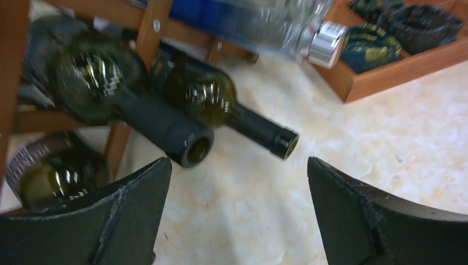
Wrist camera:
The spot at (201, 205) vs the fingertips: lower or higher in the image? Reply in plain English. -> In the image, the spot at (201, 205) appears lower than the fingertips.
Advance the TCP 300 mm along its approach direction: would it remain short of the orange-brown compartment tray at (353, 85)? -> Nope.
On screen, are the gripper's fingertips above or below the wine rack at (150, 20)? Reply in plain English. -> The gripper's fingertips appear below the wine rack at (150, 20) in the camera image.
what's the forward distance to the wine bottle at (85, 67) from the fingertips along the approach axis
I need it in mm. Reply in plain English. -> Measured along the approach axis, the fingertips are short of the wine bottle at (85, 67) by 66 mm.
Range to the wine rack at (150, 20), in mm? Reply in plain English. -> From the viewpoint of this photo, the wine rack at (150, 20) is 220 mm away.
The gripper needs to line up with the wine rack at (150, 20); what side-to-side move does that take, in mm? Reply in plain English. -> Relative to the jaws, the side-to-side position of the wine rack at (150, 20) is 82 mm left.
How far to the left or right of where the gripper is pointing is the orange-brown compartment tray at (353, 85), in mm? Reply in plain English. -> Compared with the fingertips, the orange-brown compartment tray at (353, 85) sits off to the side by 153 mm right.
